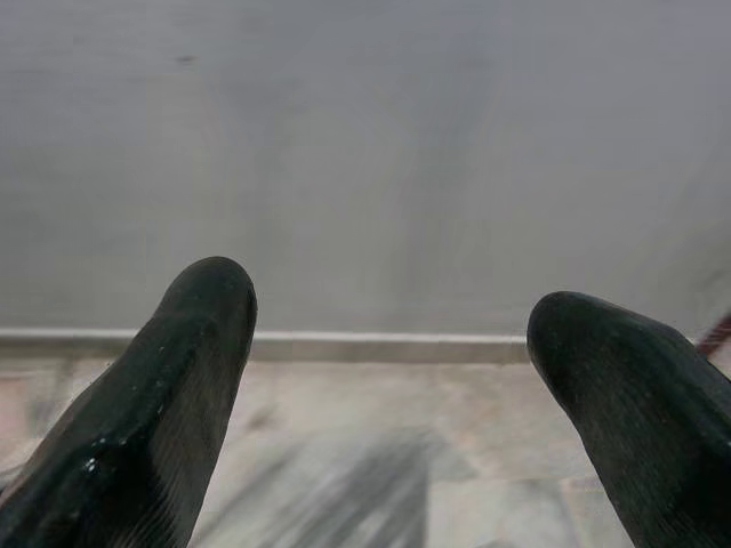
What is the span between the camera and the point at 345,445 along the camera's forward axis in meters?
0.919

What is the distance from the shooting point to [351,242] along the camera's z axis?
2.843ft

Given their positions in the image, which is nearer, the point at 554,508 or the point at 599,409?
the point at 599,409

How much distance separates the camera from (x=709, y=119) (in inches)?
31.07

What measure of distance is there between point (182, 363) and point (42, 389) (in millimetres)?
1046

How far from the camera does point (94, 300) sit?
0.882 metres

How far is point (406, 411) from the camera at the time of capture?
997 mm

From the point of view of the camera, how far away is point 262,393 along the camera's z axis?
3.202 ft

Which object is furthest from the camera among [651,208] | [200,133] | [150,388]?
[651,208]

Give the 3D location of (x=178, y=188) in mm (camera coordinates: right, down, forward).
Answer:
(-325, -148, 798)

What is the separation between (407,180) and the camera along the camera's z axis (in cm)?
80.5

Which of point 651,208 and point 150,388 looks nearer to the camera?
point 150,388

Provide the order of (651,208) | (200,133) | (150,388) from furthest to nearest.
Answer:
1. (651,208)
2. (200,133)
3. (150,388)

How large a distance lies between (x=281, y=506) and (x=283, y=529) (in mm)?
38

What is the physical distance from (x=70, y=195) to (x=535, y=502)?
1.019m

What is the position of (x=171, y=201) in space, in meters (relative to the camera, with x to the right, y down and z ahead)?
(-0.340, -0.128, 0.806)

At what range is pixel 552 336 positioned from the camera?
0.095 meters

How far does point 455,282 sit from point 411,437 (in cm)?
33.2

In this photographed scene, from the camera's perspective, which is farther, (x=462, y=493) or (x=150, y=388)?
(x=462, y=493)

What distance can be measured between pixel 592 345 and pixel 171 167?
0.820 metres

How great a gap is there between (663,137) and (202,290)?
0.932 meters

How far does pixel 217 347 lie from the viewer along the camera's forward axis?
0.247 feet

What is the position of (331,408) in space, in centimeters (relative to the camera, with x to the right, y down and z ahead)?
(-7.4, 28.2, 97.7)
